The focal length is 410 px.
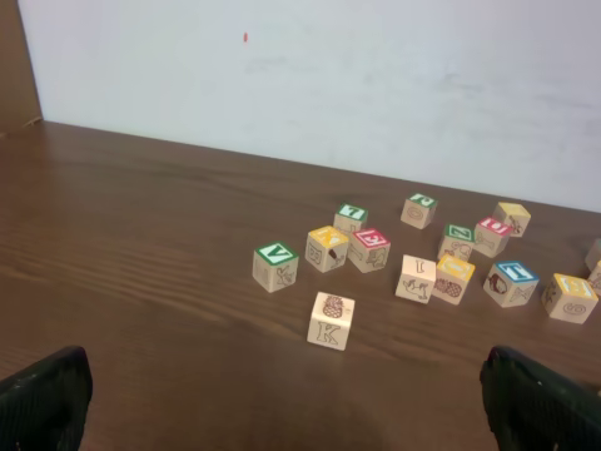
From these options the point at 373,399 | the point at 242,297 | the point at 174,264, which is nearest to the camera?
the point at 373,399

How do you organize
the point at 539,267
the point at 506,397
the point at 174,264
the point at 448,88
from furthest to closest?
the point at 448,88 > the point at 539,267 > the point at 174,264 > the point at 506,397

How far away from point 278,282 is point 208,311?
0.218 ft

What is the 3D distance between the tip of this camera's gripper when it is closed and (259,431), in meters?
0.186

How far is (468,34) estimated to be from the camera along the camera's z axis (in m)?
0.509

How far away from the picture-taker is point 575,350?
34.9cm

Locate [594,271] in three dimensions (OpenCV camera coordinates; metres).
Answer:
(0.295, 0.046, 0.418)

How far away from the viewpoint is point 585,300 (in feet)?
1.194

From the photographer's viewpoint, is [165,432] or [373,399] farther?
[373,399]

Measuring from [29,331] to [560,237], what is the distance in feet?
1.886

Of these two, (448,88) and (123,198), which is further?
(448,88)

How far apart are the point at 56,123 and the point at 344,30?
1.615 feet

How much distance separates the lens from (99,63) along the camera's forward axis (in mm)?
604

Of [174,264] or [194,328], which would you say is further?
[174,264]

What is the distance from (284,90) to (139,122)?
245 millimetres

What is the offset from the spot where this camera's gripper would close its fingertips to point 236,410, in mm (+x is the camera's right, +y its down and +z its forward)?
(-37, 87, 168)

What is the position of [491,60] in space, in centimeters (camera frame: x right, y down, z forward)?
(24.0, -20.7, 51.9)

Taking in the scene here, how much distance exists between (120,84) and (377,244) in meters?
0.478

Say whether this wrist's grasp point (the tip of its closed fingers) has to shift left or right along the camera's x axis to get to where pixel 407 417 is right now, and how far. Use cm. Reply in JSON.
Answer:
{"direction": "right", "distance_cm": 7.7}

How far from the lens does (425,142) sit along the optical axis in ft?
1.914

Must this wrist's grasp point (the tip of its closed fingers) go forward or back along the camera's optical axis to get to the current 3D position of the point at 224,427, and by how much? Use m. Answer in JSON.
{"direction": "forward", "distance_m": 0.158}

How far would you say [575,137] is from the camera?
21.62 inches

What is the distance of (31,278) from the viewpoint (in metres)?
0.344

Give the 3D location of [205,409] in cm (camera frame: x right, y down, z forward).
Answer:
(-6.2, 12.0, 26.2)

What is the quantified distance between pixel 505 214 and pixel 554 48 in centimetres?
21.3

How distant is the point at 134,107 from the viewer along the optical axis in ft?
2.064

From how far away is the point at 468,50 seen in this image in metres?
0.518
